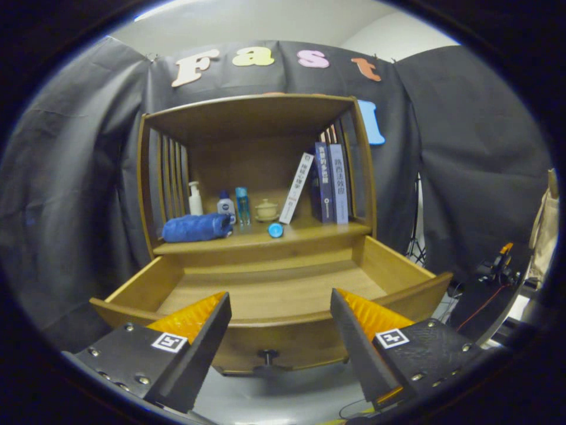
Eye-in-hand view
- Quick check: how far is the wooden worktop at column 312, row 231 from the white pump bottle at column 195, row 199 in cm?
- Estimated: 40.8 cm.
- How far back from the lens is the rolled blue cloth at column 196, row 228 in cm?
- Estimated at 42.9 cm.
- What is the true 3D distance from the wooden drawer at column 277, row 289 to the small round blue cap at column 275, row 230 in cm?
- It's about 15.5 cm.
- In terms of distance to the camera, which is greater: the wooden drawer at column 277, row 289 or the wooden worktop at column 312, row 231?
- That's the wooden worktop.
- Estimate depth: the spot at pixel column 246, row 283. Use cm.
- I'd say 44.0 cm.
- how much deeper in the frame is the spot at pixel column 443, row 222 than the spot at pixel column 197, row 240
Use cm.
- 46.0 cm farther.
